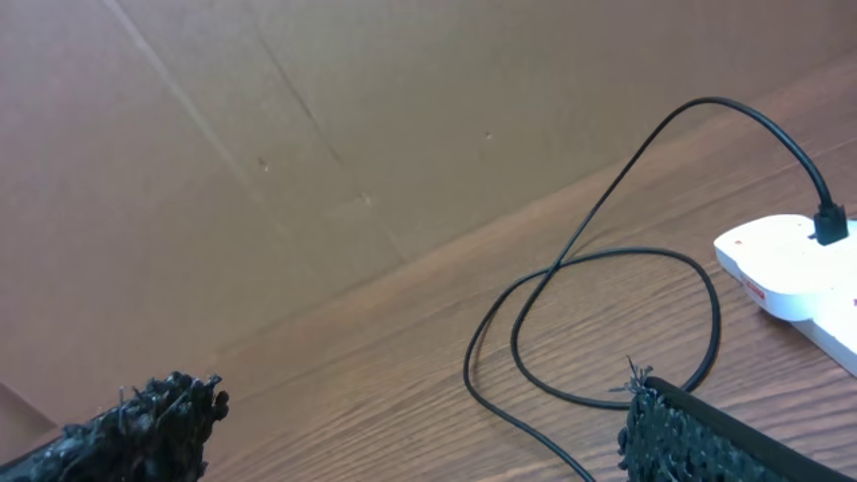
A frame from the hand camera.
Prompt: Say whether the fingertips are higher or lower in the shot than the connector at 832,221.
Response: Lower.

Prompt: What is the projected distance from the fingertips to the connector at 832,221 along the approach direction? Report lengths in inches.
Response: Approx. 6.3 in.

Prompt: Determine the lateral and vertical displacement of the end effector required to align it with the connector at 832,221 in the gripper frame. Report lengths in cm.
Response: 23.5 cm right, then 2.3 cm down.

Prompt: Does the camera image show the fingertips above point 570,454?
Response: Yes.

